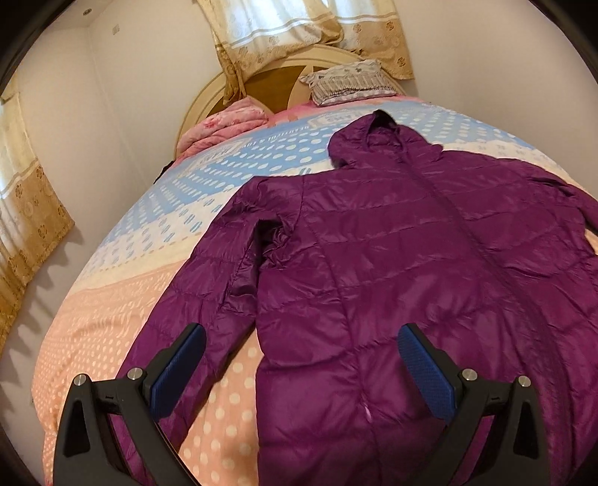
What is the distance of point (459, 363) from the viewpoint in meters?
0.12

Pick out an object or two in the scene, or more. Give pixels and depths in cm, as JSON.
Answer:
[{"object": "pink folded blanket", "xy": [224, 123], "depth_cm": 113.4}, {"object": "purple hooded puffer jacket", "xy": [392, 254], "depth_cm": 20.7}, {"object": "pillow", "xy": [351, 80], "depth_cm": 115.1}, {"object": "bed", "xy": [123, 322], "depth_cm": 27.8}]

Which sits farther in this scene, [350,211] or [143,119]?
[143,119]

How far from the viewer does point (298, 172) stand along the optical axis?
0.47m

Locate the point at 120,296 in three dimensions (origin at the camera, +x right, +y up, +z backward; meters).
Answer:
(-0.339, -0.073, -0.334)

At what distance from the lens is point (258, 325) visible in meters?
0.20

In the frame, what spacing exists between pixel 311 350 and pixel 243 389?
72 mm

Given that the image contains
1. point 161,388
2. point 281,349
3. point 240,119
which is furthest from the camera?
point 240,119

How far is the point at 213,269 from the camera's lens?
26.7 centimetres

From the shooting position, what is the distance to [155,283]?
323 mm

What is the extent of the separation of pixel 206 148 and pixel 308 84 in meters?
0.84

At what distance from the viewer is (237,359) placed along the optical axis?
194mm

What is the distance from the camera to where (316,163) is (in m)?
0.48

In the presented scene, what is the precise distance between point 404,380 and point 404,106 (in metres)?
1.11

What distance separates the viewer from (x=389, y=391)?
125mm

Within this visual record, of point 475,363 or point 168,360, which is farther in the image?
point 475,363

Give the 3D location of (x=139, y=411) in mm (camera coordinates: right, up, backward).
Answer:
(-48, -46, -45)

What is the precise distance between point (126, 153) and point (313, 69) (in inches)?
70.88
